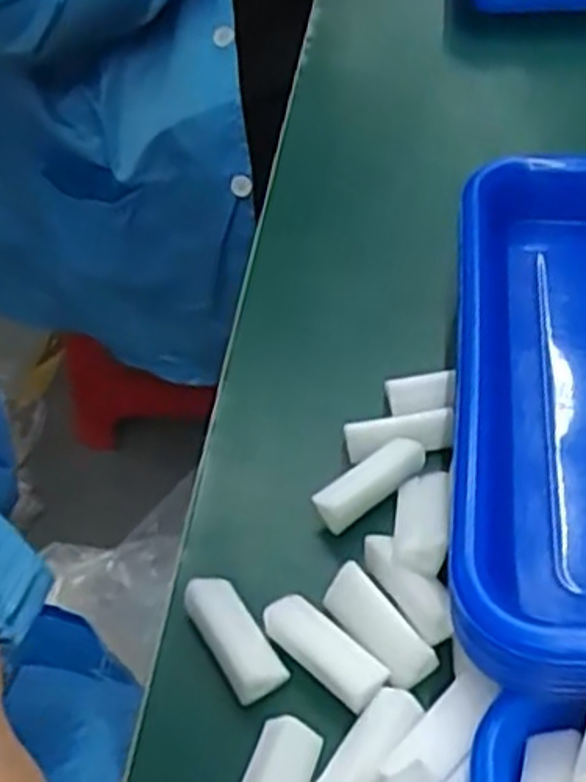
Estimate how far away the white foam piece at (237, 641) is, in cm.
32.2
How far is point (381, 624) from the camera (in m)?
0.316
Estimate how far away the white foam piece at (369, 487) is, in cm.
36.2
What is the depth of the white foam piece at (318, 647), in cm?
31.8
